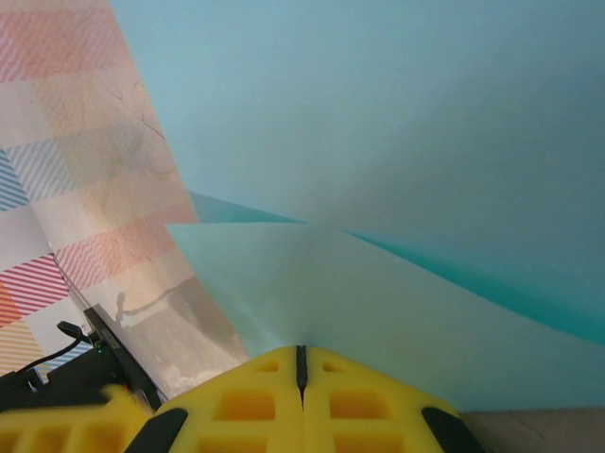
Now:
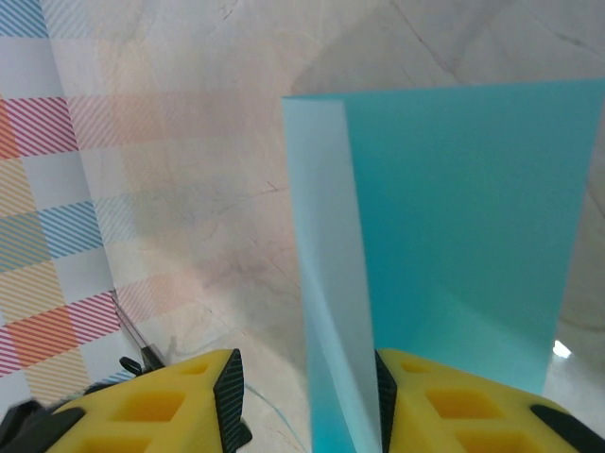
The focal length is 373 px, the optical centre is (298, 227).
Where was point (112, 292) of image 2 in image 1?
[52, 254]
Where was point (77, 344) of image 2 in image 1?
[21, 316]
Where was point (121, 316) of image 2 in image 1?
[66, 280]
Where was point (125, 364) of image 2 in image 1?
[63, 329]
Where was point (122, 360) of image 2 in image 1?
[60, 324]
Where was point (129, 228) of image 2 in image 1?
[33, 165]
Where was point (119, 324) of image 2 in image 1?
[68, 289]
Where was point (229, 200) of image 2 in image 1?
[81, 46]
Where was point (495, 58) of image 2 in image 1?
out of view
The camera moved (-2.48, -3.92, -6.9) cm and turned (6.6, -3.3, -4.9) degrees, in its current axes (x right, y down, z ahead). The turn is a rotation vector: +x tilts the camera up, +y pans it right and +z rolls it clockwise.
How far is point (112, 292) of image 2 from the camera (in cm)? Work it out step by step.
Match in image 1: (52, 254)
Lens distortion: small
Without the rotation = (52, 254) rotated by (-6.6, 3.3, 4.9) degrees = (76, 276)
Parallax in x = 76 − 112 = -36 px
Pixels from centre = 76 − 298 = -222 px
Depth = (focal length × move right − pixels from centre × move ahead) ÷ parallax = (373 × (-2.48) − (-222) × (-6.9)) ÷ (-36) = (-925.04 − 1531.8) ÷ (-36) = -2456.84 ÷ (-36) = 68.2 cm
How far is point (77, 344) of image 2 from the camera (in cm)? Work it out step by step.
Match in image 1: (21, 316)
Lens distortion: small
Without the rotation = (21, 316) rotated by (-6.6, 3.3, 4.9) degrees = (37, 335)
Parallax in x = 37 − 77 = -40 px
Pixels from centre = 37 − 298 = -261 px
Depth = (focal length × move right − pixels from centre × move ahead) ÷ parallax = (373 × (-2.48) − (-261) × (-6.9)) ÷ (-40) = (-925.04 − 1800.9) ÷ (-40) = -2725.94 ÷ (-40) = 68.1 cm
